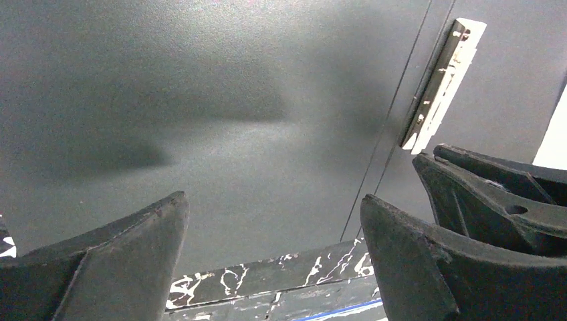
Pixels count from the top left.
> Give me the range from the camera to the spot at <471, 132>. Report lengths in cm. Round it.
26 cm
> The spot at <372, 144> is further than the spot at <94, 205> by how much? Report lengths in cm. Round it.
6 cm
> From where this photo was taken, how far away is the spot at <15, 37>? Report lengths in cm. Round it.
11 cm
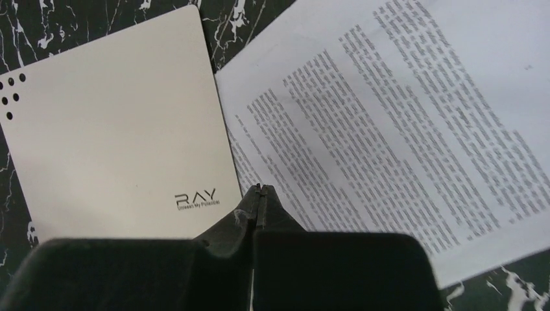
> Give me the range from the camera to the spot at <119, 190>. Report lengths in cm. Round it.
27 cm
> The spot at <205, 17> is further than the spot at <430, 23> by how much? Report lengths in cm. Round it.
4 cm
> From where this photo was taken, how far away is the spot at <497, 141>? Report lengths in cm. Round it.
17 cm
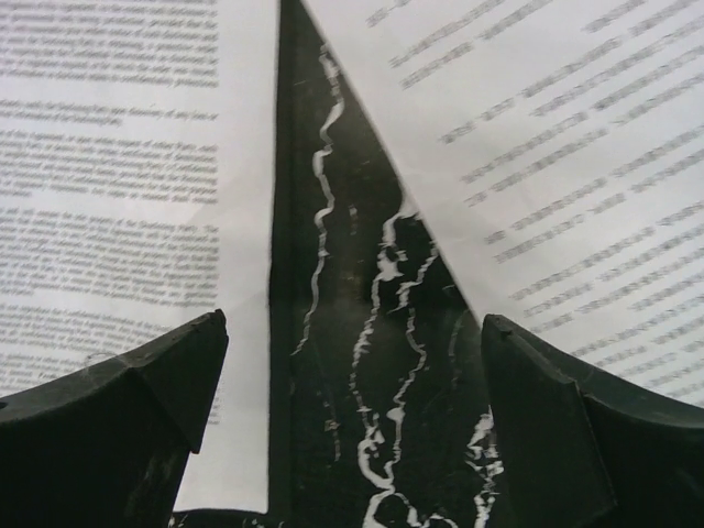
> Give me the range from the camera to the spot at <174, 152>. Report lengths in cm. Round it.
20 cm
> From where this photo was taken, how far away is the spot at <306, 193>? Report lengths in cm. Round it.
20 cm
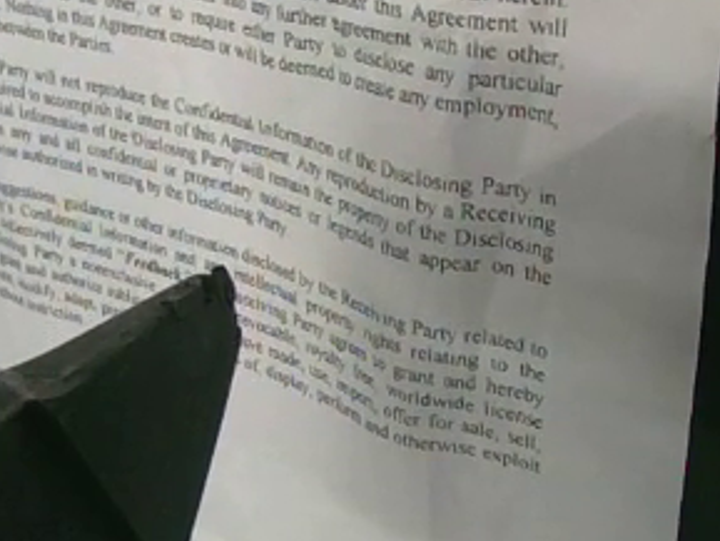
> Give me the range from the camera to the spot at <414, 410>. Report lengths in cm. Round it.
19 cm
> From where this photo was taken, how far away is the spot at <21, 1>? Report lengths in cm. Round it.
22 cm
